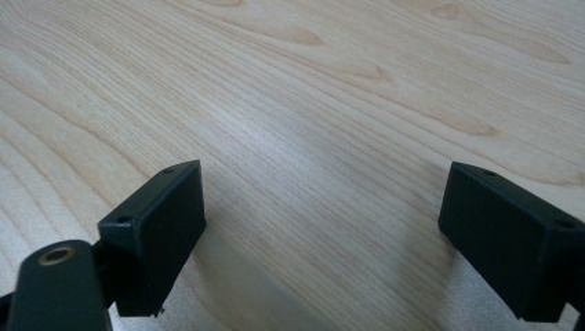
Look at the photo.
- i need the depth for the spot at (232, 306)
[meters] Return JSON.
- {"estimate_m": 0.091}
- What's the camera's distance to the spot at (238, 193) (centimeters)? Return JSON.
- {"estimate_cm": 10.8}
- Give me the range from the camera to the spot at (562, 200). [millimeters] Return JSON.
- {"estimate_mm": 105}
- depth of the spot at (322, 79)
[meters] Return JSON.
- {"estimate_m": 0.132}
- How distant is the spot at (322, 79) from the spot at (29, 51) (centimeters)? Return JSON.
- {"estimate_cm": 14.0}
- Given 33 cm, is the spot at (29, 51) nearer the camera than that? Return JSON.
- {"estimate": true}
